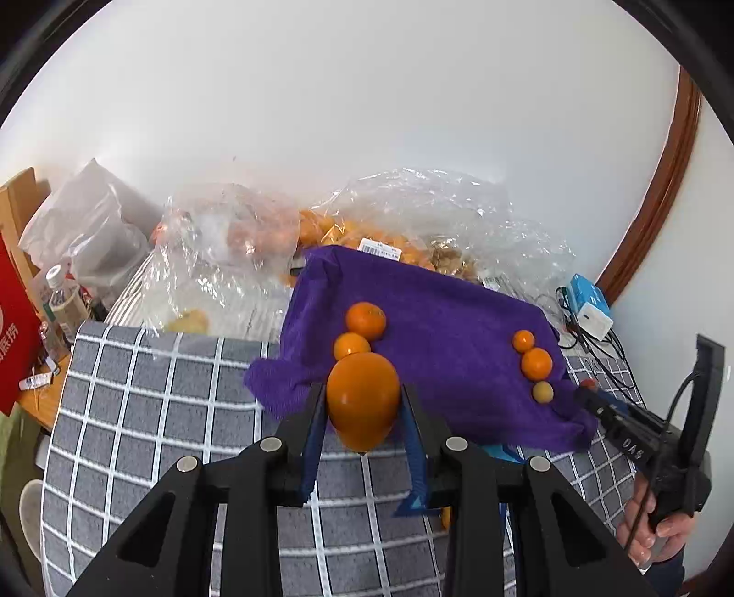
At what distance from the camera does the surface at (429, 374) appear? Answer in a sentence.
The distance between the lens and the surface at (429, 374) is 0.279 m.
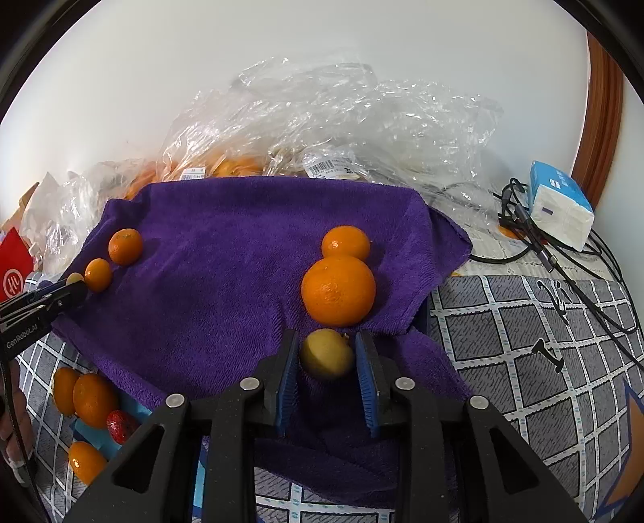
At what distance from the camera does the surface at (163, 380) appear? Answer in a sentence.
The distance between the lens and the surface at (163, 380) is 0.120 m.
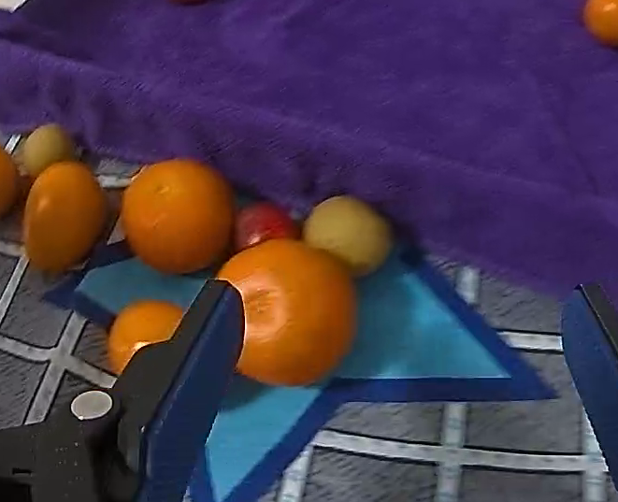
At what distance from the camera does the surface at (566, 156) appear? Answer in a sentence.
The distance between the lens and the surface at (566, 156) is 0.199 m.
